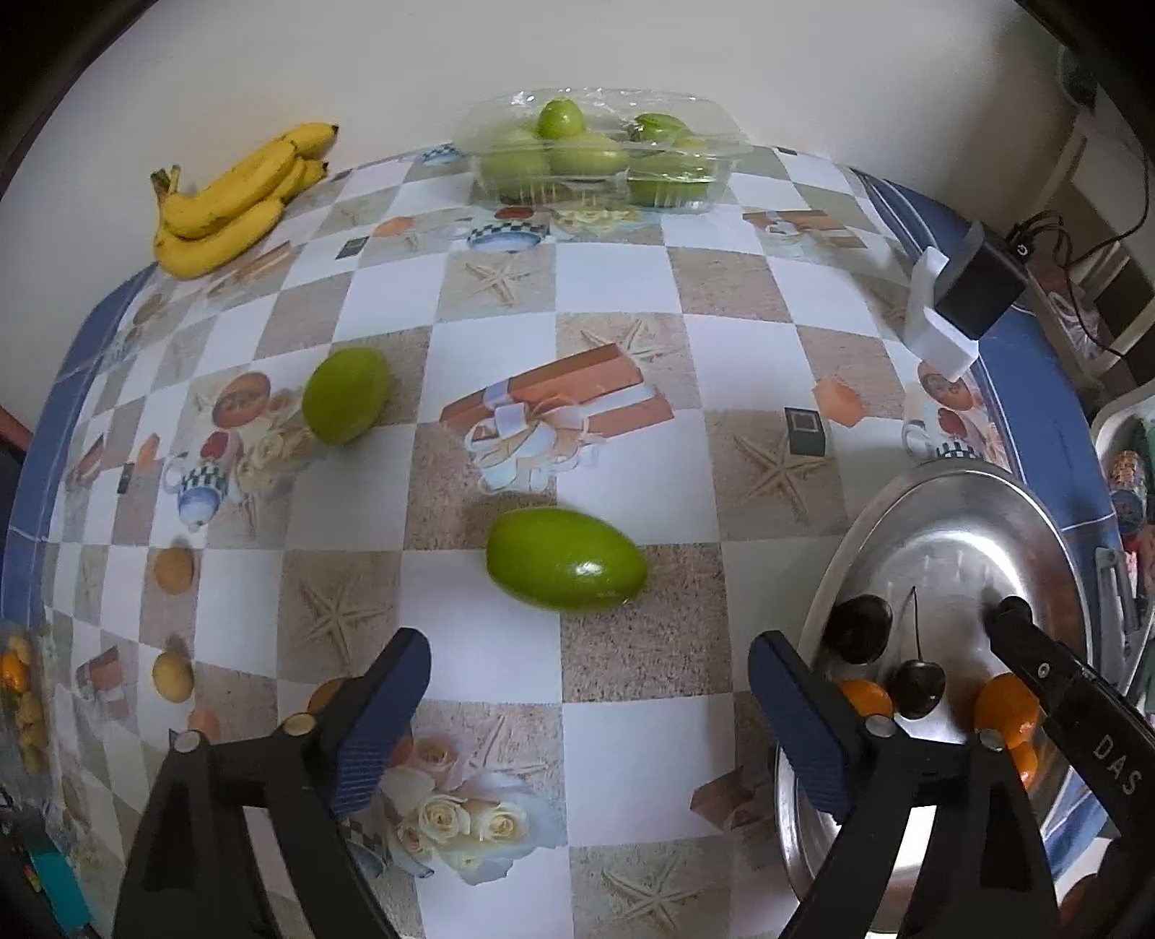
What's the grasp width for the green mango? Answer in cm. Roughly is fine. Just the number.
3

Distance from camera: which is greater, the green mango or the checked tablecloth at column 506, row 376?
checked tablecloth

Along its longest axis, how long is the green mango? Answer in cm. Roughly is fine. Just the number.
6

